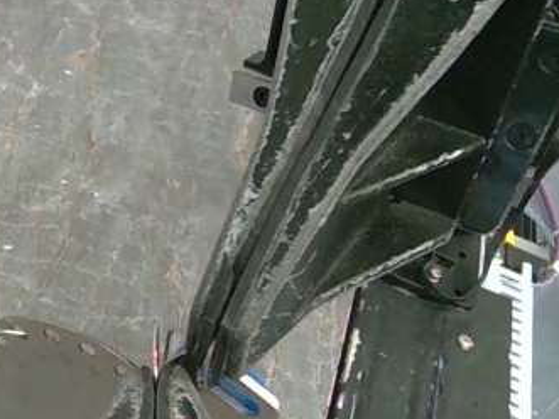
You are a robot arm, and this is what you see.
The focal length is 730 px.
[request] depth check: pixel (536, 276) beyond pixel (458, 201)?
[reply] Yes.
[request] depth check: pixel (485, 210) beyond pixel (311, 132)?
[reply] Yes.
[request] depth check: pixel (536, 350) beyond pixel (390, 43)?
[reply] Yes.
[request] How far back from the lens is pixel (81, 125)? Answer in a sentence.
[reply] In this image, the depth of pixel (81, 125) is roughly 544 millimetres.
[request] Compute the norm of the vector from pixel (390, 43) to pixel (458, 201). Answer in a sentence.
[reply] Pixel (458, 201) lies at a distance from pixel (390, 43) of about 56 millimetres.
